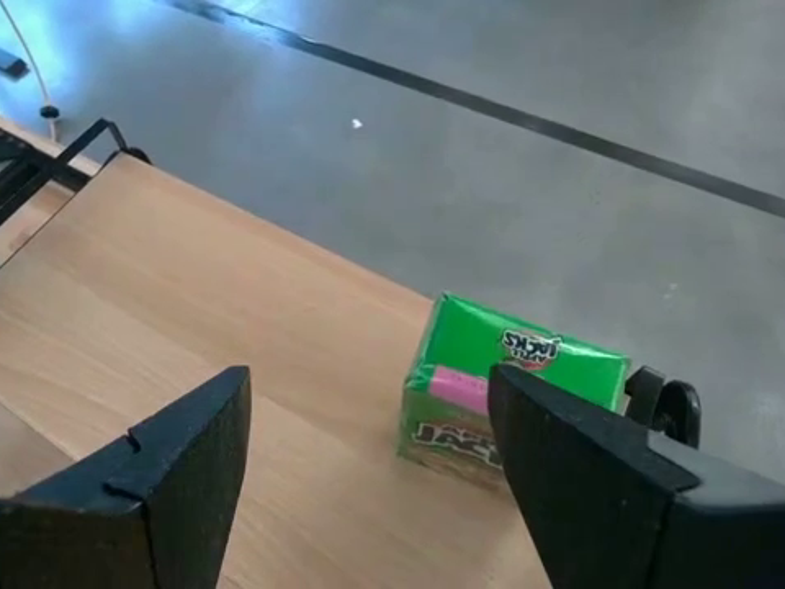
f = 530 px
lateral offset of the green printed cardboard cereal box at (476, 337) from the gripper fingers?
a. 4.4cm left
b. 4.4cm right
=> b
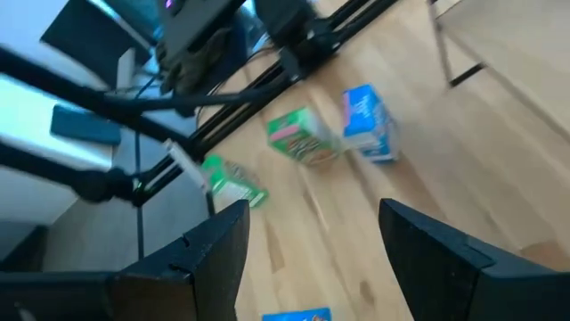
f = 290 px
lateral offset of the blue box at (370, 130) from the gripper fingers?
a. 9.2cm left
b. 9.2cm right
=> b
